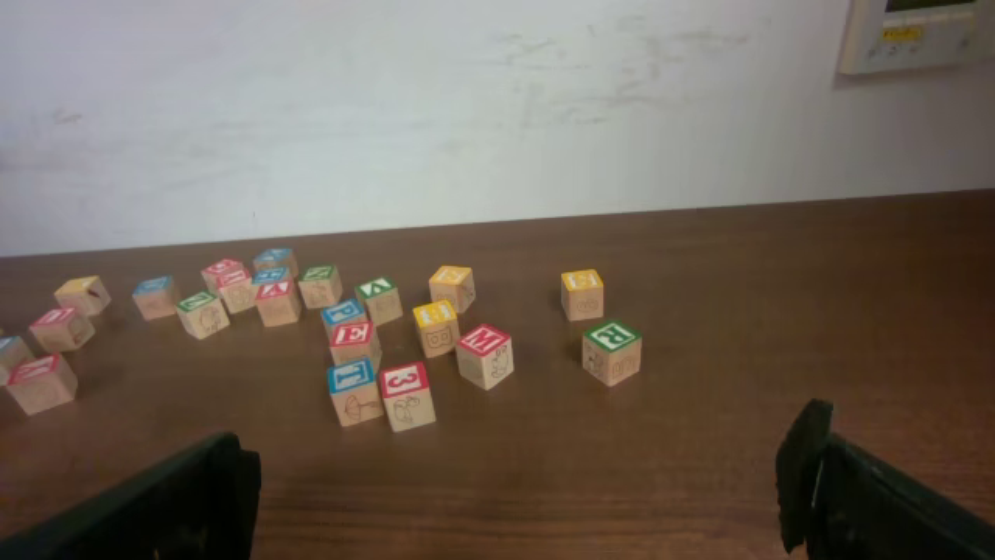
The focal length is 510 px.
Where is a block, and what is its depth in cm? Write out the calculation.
Location: (613, 341)
Opposite edges: (583, 366), (640, 338)
Apparent size = sqrt((640 - 583)^2 + (366 - 338)^2) = 64 px
Real size ≈ 4.6 cm
Distance from the camera = focal length * real size / apparent size = 510 * 4.6 / 64 = 36.7 cm
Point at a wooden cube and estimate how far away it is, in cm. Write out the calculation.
Location: (485, 360)
Opposite edges: (464, 377), (507, 334)
Apparent size = sqrt((507 - 464)^2 + (377 - 334)^2) = 61 px
Real size ≈ 4.6 cm
Distance from the camera = focal length * real size / apparent size = 510 * 4.6 / 61 = 38.5 cm
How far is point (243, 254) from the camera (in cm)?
61.9
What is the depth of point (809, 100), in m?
0.54
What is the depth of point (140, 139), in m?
0.60
